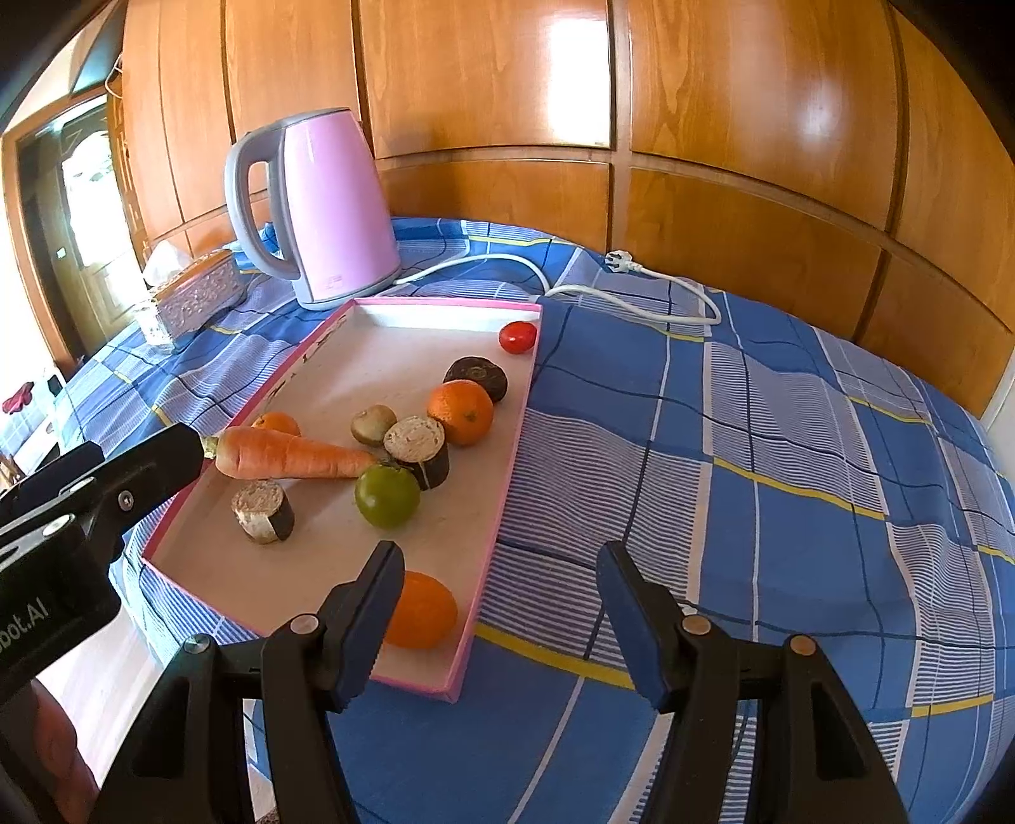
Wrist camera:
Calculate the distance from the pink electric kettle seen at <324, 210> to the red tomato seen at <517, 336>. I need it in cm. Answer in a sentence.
The vector from the pink electric kettle seen at <324, 210> to the red tomato seen at <517, 336> has a length of 26.1 centimetres.
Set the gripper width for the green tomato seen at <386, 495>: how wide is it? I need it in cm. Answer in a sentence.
The real-world width of the green tomato seen at <386, 495> is close to 3.2 centimetres.
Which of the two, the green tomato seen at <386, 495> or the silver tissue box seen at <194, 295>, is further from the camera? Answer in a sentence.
From the camera's viewpoint, the farther of the green tomato seen at <386, 495> and the silver tissue box seen at <194, 295> is the silver tissue box.
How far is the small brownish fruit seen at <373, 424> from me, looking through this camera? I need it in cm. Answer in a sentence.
The depth of the small brownish fruit seen at <373, 424> is 22.7 centimetres.
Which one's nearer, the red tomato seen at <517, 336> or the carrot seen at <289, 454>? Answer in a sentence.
From the camera's viewpoint, the closer of the red tomato seen at <517, 336> and the carrot seen at <289, 454> is the carrot.
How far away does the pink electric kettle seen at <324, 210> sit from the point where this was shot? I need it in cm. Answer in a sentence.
From the lens, the pink electric kettle seen at <324, 210> is about 33.2 centimetres away.
